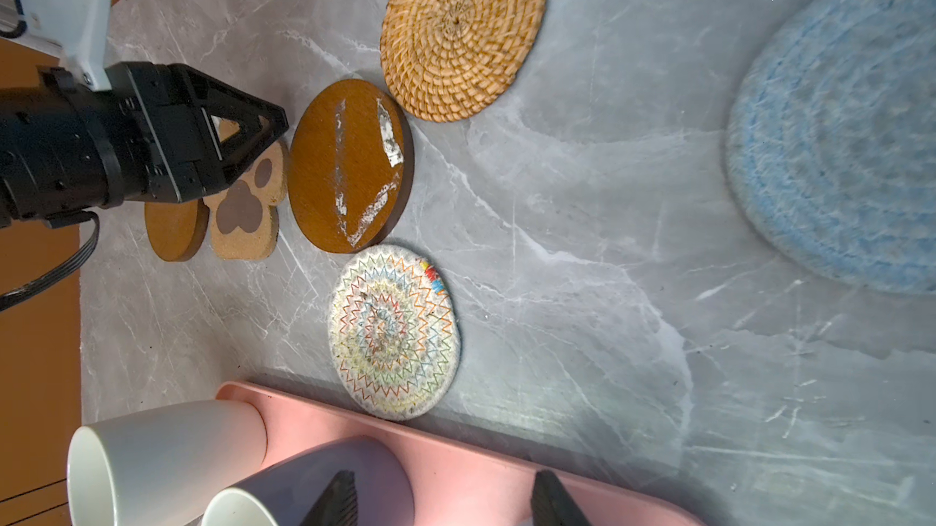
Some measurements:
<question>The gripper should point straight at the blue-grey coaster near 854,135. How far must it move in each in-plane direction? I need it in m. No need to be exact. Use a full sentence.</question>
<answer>The in-plane displacement between the gripper axis and the blue-grey coaster near 854,135 amounts to 0.15 meters right and 0.07 meters up.</answer>
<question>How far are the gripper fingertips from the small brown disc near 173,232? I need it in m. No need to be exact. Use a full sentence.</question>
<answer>From the fingertips, the distance to the small brown disc near 173,232 comes to 0.40 meters.</answer>
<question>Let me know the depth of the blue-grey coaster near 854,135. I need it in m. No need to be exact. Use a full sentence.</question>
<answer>The z-distance from the camera to the blue-grey coaster near 854,135 is 0.13 meters.</answer>
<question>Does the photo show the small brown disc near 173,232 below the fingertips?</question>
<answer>No.</answer>
